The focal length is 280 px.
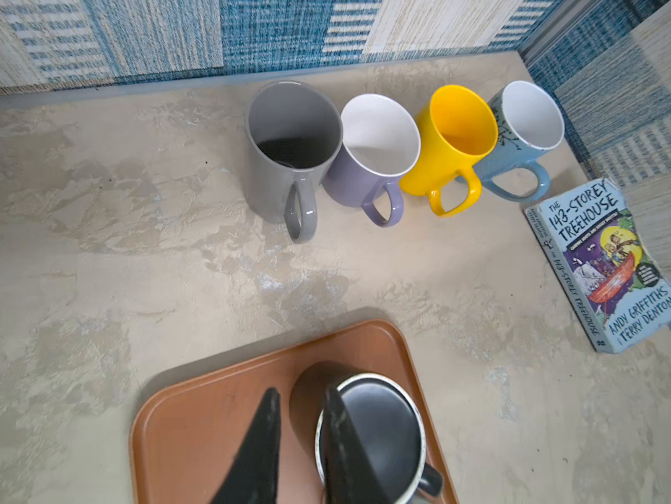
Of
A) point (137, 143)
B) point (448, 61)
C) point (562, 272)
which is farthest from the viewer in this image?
point (448, 61)

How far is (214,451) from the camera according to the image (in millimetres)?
244

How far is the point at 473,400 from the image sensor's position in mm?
340

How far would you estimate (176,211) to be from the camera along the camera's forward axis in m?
0.283

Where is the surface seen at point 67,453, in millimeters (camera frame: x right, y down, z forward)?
(-220, 155, 212)

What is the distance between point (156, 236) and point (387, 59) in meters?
0.427

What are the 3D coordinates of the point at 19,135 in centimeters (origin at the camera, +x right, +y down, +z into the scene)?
(-32.4, -11.2, 25.1)

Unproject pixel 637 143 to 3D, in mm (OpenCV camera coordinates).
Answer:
(463, -159, 488)

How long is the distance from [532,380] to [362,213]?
27.7cm

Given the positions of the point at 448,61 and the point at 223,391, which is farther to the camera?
the point at 448,61

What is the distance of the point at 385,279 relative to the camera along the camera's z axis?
0.341m

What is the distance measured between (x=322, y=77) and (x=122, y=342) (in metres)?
0.379

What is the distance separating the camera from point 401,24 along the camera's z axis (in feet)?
1.346

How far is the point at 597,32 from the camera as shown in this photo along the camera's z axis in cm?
49.1

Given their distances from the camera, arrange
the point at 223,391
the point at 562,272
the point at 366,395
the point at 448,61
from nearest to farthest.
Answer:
the point at 366,395 → the point at 223,391 → the point at 562,272 → the point at 448,61

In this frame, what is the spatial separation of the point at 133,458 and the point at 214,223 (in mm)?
204

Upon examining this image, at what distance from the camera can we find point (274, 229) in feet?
1.027

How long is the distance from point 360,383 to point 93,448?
0.229 metres

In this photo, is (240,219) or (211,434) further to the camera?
(240,219)

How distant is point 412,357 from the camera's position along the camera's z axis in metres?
0.329

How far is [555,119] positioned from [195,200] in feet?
1.337

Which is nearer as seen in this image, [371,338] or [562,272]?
[371,338]

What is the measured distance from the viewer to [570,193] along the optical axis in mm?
435
